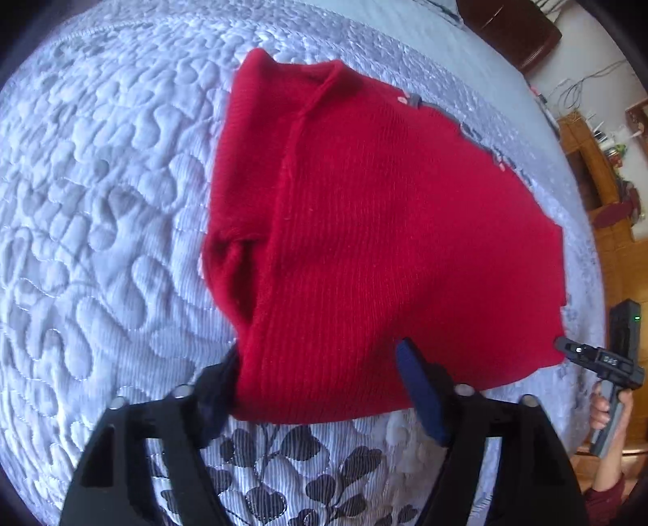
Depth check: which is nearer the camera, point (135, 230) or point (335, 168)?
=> point (135, 230)
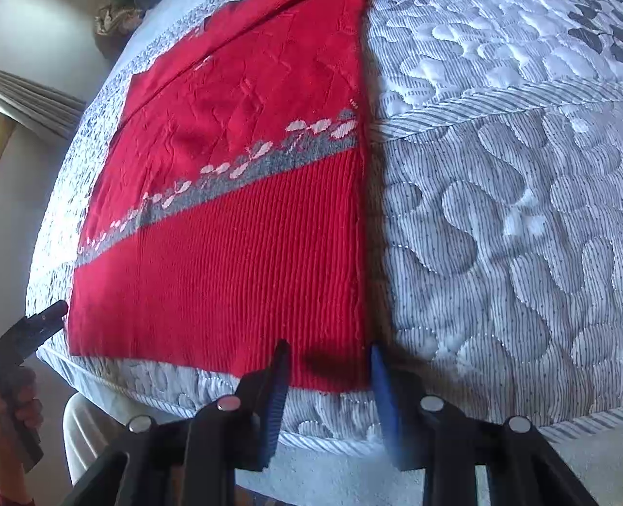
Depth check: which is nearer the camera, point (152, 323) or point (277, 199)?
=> point (277, 199)
